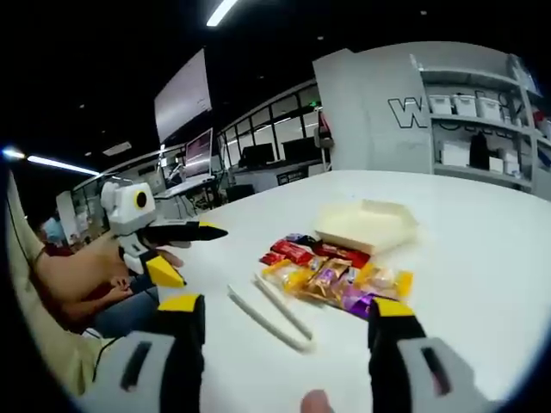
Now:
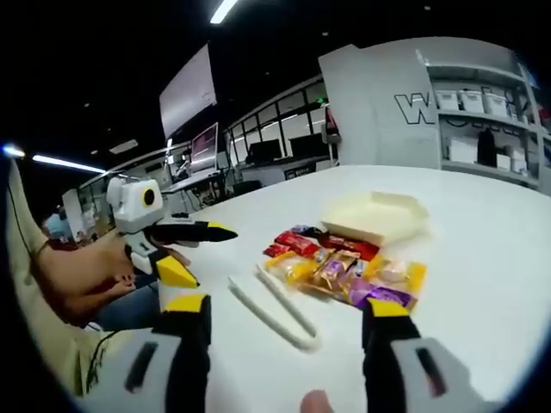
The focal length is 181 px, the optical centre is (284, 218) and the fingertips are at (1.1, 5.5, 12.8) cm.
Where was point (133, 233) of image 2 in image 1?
[127, 235]
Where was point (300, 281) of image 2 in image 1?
[296, 289]
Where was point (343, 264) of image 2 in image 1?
[336, 272]
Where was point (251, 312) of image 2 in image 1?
[251, 318]
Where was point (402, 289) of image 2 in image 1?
[391, 295]
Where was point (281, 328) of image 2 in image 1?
[279, 332]
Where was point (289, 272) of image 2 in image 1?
[286, 280]
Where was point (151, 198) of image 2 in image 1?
[143, 200]
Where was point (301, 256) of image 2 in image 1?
[296, 265]
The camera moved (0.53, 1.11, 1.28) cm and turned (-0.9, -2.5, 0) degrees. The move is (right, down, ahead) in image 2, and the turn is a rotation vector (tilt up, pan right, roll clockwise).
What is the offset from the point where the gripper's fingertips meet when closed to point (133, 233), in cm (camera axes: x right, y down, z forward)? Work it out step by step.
Match in image 1: (127, 235)
Lens distortion: too large to triangulate
Depth by eye ≈ 17.6 cm
Right of the camera ≈ -19.7 cm
Down from the camera ≈ 2.0 cm
Offset = (right, down, depth) − fingertips = (-19.7, 2.0, 17.6) − (1.1, 5.5, 12.8) = (-20.8, -3.5, 4.8) cm
Is that point where the fingertips would close? no
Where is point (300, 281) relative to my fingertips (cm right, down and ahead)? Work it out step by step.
Match in image 1: (296, 289)
Lens distortion: small
With the camera's turn undone = (296, 289) rotated by (0.9, 2.5, 0) degrees = (304, 286)
Shift in y = 286 − 281 = 5 px, too small to triangulate
Depth by eye ≈ 20.0 cm
Right of the camera ≈ 1.9 cm
Down from the camera ≈ 7.4 cm
Offset = (right, down, depth) − fingertips = (1.9, 7.4, 20.0) − (1.1, 5.5, 12.8) = (0.8, 1.9, 7.2) cm
Is that point where the fingertips would close? no
